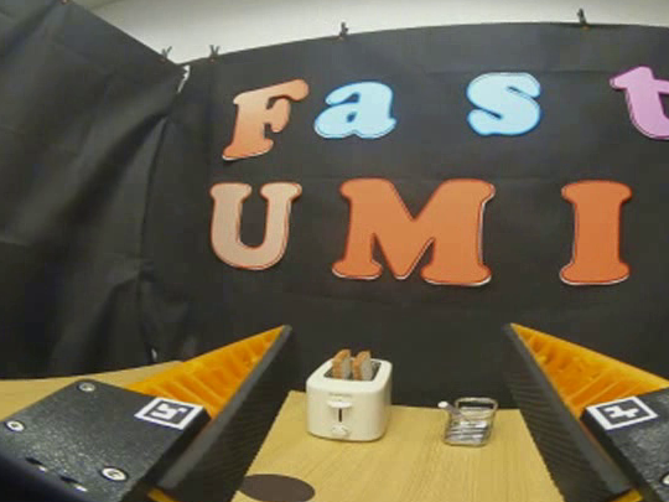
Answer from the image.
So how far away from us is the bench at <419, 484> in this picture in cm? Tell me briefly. Depth: 52.2 centimetres.
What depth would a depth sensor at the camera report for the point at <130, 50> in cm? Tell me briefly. I'd estimate 102.8 centimetres.
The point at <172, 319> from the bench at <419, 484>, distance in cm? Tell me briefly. ~87.2 centimetres
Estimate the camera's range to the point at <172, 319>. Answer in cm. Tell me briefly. I'd estimate 113.5 centimetres.
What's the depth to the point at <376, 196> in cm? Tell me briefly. Its depth is about 97.5 centimetres.
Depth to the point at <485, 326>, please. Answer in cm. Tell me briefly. Somewhere near 87.5 centimetres.
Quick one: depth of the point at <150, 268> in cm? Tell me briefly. Its depth is about 113.6 centimetres.
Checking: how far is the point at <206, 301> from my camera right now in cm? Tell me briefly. Its depth is about 114.3 centimetres.
